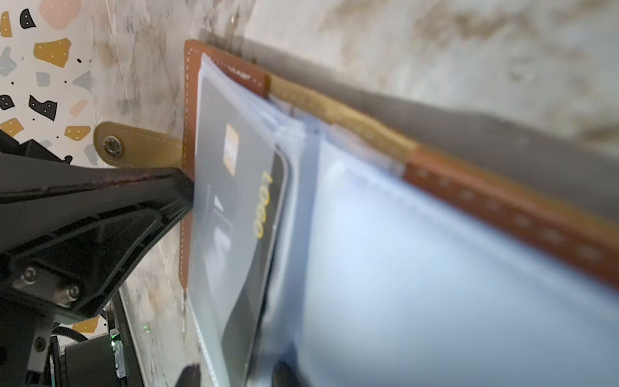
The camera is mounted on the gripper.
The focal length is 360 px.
Given the spot at (294, 275) and the spot at (38, 278), return the one closer to the camera. the spot at (294, 275)
Given the spot at (378, 35) and the spot at (151, 176), return the one closer to the camera. the spot at (378, 35)
Given the spot at (373, 43) and the spot at (40, 362), return the one closer to the camera. the spot at (373, 43)
Find the distance between the spot at (275, 169) and the camera. 77mm
distance from the spot at (38, 278) to the spot at (151, 176)? 59mm
How far is it from the spot at (294, 275) over to the spot at (378, 35)? 47mm
